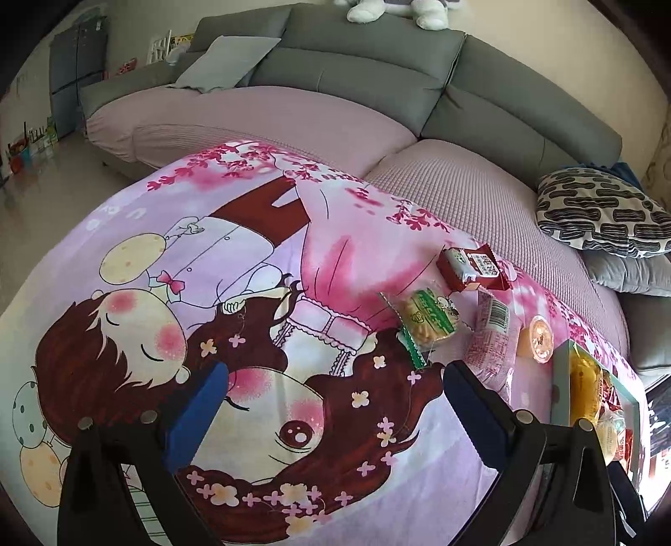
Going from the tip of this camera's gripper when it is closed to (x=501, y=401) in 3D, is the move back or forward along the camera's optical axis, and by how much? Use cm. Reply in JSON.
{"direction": "back", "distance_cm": 5.8}

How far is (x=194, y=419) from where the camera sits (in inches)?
2.85

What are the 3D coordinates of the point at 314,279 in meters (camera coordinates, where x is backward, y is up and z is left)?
(-0.211, 0.008, 0.016)

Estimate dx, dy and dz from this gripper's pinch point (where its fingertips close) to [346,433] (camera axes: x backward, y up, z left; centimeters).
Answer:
(-1.6, -5.7, -0.8)

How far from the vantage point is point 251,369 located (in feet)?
0.525

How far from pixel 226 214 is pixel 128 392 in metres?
0.178

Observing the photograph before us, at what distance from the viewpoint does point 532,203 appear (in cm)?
45.8

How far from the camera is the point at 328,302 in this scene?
7.95 inches

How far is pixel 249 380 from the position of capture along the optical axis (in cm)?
15.6

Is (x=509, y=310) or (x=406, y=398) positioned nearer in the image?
(x=406, y=398)

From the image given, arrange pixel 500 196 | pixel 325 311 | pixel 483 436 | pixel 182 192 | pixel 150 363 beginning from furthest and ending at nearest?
pixel 500 196, pixel 182 192, pixel 325 311, pixel 150 363, pixel 483 436

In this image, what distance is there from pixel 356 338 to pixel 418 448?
94 mm

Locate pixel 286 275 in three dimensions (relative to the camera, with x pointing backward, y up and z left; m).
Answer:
(-0.203, 0.011, 0.038)

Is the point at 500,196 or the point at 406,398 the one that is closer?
the point at 406,398

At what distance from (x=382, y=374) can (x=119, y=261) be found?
240mm

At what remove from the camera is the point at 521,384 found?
188 millimetres

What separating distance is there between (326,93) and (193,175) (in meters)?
0.754

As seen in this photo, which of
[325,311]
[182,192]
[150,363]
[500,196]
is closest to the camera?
[150,363]

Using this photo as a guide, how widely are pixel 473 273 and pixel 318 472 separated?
223 mm

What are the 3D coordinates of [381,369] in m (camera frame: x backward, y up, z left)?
(-0.178, -0.058, -0.034)

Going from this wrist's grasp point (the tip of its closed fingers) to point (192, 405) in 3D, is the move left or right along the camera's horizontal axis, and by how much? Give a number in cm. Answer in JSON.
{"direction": "left", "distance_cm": 4.9}

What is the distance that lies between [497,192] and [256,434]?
575 millimetres

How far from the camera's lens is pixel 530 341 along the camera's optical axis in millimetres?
183

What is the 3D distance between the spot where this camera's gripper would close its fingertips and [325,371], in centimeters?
4.4

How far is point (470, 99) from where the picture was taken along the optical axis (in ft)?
2.012

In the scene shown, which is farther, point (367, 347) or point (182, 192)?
point (182, 192)

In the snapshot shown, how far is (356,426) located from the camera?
151 millimetres
